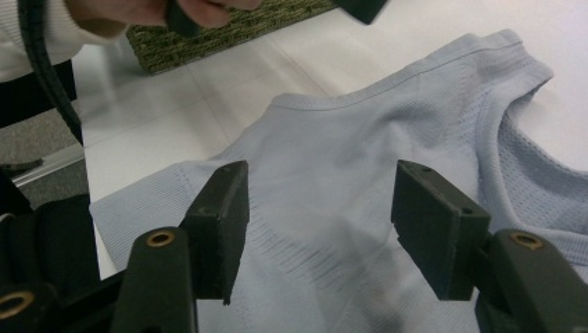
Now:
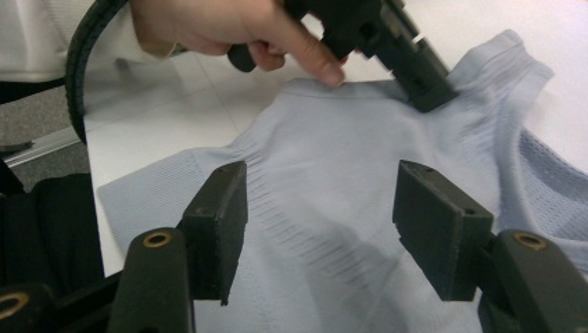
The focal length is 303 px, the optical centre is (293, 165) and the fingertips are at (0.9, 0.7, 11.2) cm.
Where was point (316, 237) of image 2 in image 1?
[296, 244]
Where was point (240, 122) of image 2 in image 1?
[230, 134]
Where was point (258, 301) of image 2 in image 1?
[241, 310]
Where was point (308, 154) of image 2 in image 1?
[294, 163]
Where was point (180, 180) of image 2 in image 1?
[170, 194]
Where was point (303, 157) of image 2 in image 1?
[288, 166]
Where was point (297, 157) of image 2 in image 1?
[283, 166]
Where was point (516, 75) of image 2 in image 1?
[506, 73]
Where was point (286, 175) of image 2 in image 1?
[272, 184]
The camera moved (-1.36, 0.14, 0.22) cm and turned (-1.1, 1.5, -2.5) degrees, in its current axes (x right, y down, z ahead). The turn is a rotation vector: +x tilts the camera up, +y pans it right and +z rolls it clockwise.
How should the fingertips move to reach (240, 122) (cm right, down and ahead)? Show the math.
Match in image 1: (230, 134)
Lens distortion: small
With the camera's turn undone = (230, 134) rotated by (1.1, -1.5, 2.5) degrees = (223, 125)
Disparity in x = 223 - 240 = -17 px
Pixels from centre = 223 - 293 = -70 px
Depth = (focal length * move right - pixels from centre * move ahead) / disparity = (303 * (-1.36) - (-70) * 0.22) / (-17) = (-412.08 - (-15.4)) / (-17) = -396.68 / (-17) = 23.3 cm
Right of the camera = (x - centre x) * depth / focal length = (240 - 293) * 23.3 / 303 = -4.1 cm
Down from the camera = (y - centre y) * depth / focal length = (122 - 165) * 23.3 / 303 = -3.3 cm
Offset = (right, down, depth) - fingertips = (-4.1, -3.3, 23.3) - (0.9, 0.7, 11.2) = (-5.0, -4.0, 12.1) cm
Would closing now pinch that exact spot? no
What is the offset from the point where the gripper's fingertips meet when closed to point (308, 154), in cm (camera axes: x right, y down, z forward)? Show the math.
Match in image 1: (294, 163)
Lens distortion: small
With the camera's turn undone = (294, 163) rotated by (1.1, -1.5, 2.5) degrees = (286, 157)
Disparity in x = 286 - 308 = -22 px
Pixels from centre = 286 - 293 = -7 px
Depth = (focal length * move right - pixels from centre * move ahead) / disparity = (303 * (-1.36) - (-7) * 0.22) / (-22) = (-412.08 - (-1.54)) / (-22) = -410.54 / (-22) = 18.7 cm
Right of the camera = (x - centre x) * depth / focal length = (308 - 293) * 18.7 / 303 = 0.9 cm
Down from the camera = (y - centre y) * depth / focal length = (154 - 165) * 18.7 / 303 = -0.7 cm
Offset = (right, down, depth) - fingertips = (0.9, -0.7, 18.7) - (0.9, 0.7, 11.2) = (0.0, -1.4, 7.5) cm
Would closing now pinch that exact spot? no
